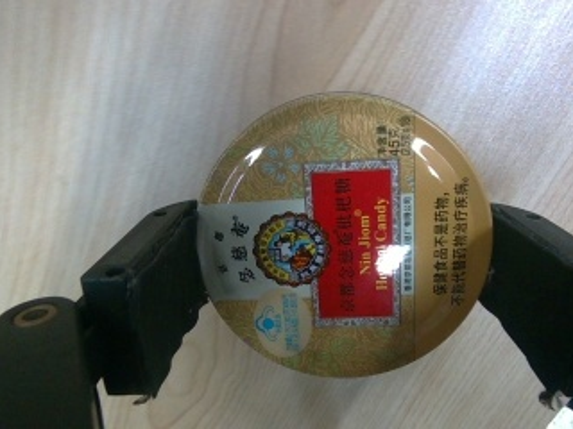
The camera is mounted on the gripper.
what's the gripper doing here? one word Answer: Grasping
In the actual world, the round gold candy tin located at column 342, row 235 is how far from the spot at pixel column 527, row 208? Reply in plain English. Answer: The distance from the round gold candy tin located at column 342, row 235 to the spot at pixel column 527, row 208 is 6.6 centimeters.
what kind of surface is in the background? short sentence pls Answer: It's a light surface with a wood-grain look.
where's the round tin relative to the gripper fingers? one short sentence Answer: The round tin is between the two black gripper fingers.
